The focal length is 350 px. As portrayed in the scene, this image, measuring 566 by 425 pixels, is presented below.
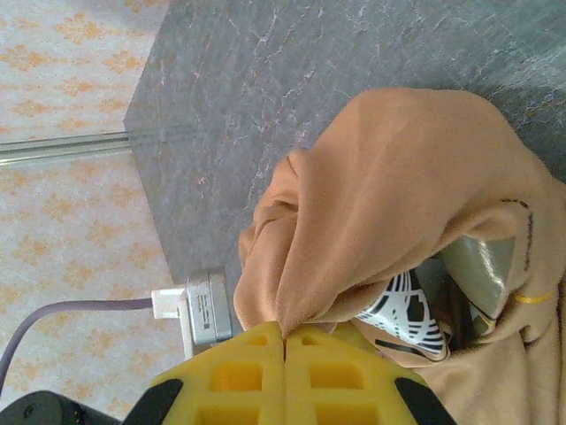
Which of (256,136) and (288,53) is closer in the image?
(288,53)

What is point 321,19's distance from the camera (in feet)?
0.823

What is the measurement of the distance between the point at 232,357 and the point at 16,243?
76.0cm

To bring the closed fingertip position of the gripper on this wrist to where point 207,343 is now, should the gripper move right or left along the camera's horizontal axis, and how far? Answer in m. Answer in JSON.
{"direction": "left", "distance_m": 0.046}

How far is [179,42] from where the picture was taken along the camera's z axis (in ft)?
1.424

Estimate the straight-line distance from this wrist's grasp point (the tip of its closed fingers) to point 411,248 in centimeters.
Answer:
4.4

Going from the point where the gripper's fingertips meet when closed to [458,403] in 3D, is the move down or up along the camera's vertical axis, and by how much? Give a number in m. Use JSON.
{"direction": "down", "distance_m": 0.059}

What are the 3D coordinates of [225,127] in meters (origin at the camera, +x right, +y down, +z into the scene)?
(-0.069, -0.093, 0.393)

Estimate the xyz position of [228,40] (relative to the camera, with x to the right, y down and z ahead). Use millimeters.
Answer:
(-59, -172, 349)

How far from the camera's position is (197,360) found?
70 mm

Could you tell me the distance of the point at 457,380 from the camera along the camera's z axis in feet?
0.541

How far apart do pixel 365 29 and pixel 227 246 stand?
12.64 inches

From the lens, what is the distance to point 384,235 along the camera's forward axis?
0.326 ft

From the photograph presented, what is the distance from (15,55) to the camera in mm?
442

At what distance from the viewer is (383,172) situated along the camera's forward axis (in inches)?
4.21

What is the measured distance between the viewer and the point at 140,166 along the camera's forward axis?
69.8 centimetres

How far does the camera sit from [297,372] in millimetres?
66

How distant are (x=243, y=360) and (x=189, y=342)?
14.2cm

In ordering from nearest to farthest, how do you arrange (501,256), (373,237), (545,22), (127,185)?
(373,237) < (501,256) < (545,22) < (127,185)

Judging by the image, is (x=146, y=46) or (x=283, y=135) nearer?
(x=283, y=135)

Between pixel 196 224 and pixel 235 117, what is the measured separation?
21.9 centimetres

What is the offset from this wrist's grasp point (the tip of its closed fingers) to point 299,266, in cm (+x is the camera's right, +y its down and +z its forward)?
(0.3, -2.0, 0.0)

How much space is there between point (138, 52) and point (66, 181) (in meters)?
0.358

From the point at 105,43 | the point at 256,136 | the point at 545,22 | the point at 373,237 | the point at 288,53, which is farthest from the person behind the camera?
the point at 105,43

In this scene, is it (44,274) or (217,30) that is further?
(44,274)

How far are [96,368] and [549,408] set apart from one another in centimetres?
74.0

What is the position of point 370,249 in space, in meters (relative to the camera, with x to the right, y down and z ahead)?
(0.024, 0.011, 0.097)
